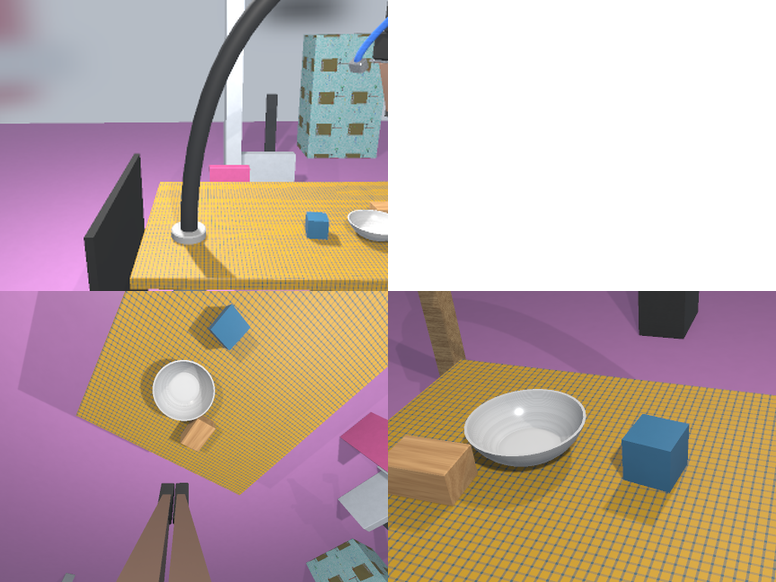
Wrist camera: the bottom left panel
The lateral offset of the block at 197,433 from the gripper fingertips is 2.9 cm right.
Along the gripper's pointing direction, the bowl lies ahead of the fingertips by 30.5 cm.
In the pointing direction, the distance still to close between the jaws and the block at 197,433 is 27.1 cm.
